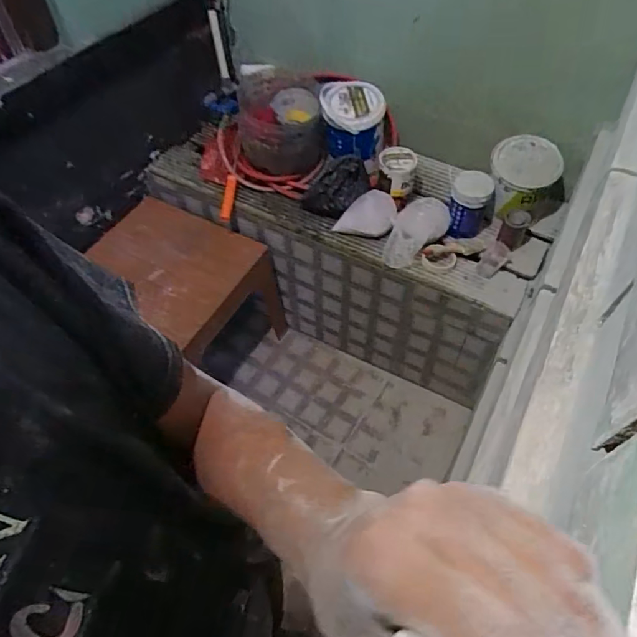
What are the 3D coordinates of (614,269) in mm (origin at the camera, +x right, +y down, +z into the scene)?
(384, -63, 600)

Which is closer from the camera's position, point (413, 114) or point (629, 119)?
point (629, 119)

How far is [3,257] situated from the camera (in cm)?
24.9

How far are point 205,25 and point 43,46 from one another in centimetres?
44.2

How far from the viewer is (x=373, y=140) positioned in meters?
1.384

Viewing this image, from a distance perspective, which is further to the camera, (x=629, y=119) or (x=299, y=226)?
(x=299, y=226)

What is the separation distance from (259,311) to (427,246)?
2.211ft

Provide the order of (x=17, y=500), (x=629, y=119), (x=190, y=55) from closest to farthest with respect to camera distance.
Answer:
(x=17, y=500)
(x=629, y=119)
(x=190, y=55)

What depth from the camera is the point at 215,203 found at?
1.496 metres

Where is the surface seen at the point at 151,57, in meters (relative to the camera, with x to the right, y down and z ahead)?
(-0.451, -0.717, 1.450)

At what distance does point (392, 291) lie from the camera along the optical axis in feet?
4.506

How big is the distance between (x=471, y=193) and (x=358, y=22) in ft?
2.026

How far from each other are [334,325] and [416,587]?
1.540 meters

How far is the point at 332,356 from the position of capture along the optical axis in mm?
1752

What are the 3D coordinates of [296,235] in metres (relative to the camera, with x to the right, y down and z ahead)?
(-0.054, -0.234, 1.422)

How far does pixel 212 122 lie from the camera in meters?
1.563

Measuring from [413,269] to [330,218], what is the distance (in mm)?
287

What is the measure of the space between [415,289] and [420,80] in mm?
679

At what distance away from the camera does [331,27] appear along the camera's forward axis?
149.1cm

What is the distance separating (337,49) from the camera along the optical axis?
5.052 ft

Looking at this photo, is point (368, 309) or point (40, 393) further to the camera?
point (368, 309)

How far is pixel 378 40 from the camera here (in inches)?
57.02

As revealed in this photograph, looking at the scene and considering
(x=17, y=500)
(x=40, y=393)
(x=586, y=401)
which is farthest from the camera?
(x=586, y=401)
